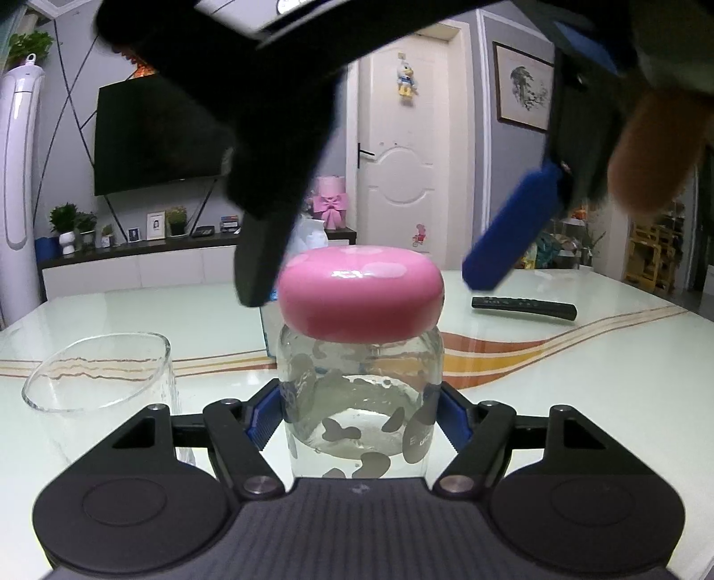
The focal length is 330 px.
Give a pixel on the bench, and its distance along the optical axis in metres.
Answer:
[580,379], 0.239 metres

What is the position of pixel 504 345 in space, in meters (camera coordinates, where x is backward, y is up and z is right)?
(-0.312, -0.036, 0.146)

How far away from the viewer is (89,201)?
60.03 inches

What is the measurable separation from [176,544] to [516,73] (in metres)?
3.371

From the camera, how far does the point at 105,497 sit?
0.147 feet

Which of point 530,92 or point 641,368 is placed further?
point 530,92

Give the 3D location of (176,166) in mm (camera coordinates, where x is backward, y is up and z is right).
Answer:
(-1564, 821, -1043)

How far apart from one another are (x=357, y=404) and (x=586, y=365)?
0.276 m

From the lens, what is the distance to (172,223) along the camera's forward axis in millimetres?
1694

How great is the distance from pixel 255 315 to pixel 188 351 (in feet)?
0.424

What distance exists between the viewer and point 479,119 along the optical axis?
223.8cm

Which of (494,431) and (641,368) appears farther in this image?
(641,368)

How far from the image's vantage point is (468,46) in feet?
6.479

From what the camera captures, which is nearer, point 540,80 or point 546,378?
point 546,378

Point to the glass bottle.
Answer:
[359, 401]

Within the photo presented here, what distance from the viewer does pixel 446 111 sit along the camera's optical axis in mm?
2315

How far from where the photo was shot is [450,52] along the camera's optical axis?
2120mm

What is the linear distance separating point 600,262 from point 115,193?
4.696m

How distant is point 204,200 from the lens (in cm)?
176.3
